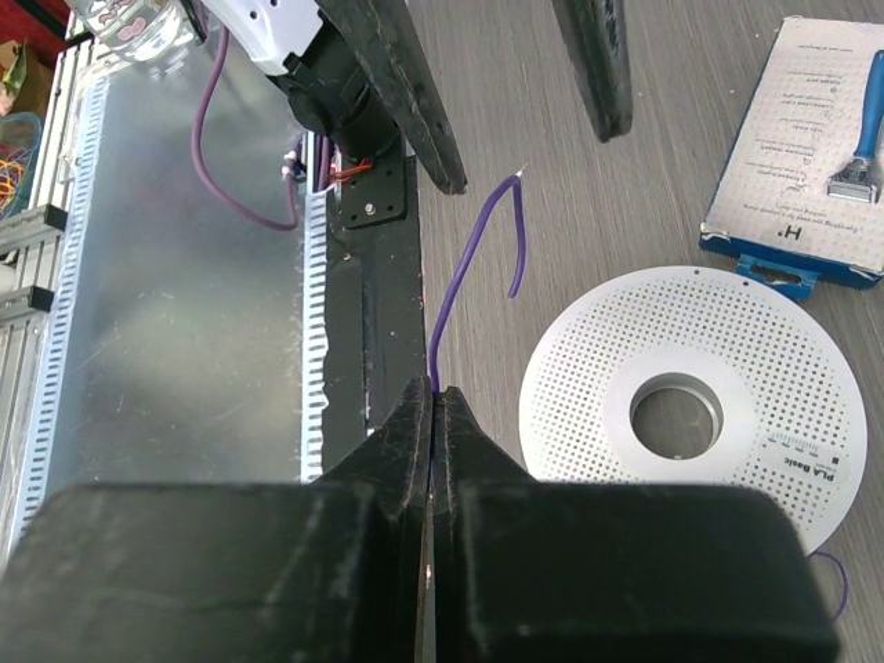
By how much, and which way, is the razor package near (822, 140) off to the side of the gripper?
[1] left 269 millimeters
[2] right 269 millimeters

2

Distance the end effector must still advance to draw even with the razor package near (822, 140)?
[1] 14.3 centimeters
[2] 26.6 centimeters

2

